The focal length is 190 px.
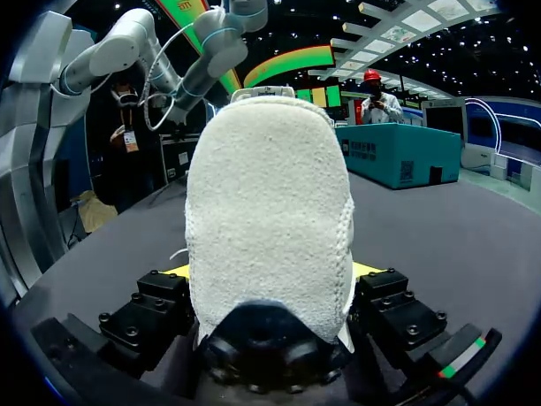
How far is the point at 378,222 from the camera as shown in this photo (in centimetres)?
22.4

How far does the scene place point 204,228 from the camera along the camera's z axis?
5.4 cm

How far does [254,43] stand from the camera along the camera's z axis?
200.67 inches

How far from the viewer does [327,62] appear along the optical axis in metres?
5.391

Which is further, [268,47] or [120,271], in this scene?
[268,47]

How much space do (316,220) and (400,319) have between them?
0.049 metres

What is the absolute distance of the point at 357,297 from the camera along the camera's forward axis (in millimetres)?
77

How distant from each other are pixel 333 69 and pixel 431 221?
8.194 metres

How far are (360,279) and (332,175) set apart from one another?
0.058 metres

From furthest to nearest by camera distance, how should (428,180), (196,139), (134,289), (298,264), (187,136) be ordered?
(196,139), (187,136), (428,180), (134,289), (298,264)

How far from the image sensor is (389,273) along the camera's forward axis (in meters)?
0.074

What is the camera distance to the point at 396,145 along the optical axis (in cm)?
30.7

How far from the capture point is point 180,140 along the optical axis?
207.0 centimetres

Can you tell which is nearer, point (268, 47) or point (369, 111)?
point (369, 111)

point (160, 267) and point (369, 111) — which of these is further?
point (369, 111)

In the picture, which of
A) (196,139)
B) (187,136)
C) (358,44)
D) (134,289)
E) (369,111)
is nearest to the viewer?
(134,289)

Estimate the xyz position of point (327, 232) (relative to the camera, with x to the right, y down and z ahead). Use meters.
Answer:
(0.016, 0.009, 0.052)

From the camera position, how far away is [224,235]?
53mm

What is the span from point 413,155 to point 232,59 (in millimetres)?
475

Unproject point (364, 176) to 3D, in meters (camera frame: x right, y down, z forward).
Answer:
(0.259, -0.071, 0.466)

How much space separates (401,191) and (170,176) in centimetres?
218.2

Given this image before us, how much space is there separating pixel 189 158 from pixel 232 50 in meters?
2.262

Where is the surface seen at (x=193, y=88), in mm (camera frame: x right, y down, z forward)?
(-230, -335, 442)
